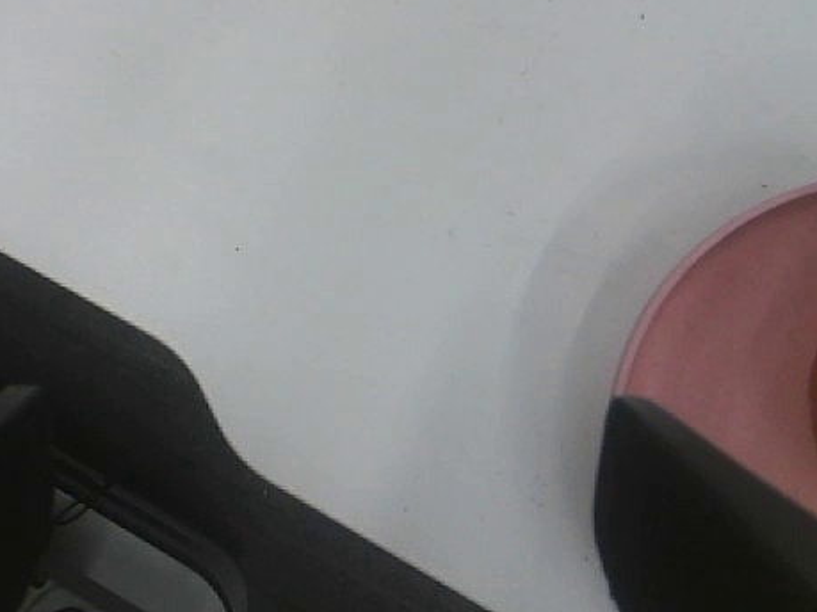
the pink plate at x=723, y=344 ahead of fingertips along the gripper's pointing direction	0.187 meters
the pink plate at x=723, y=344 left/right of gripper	right
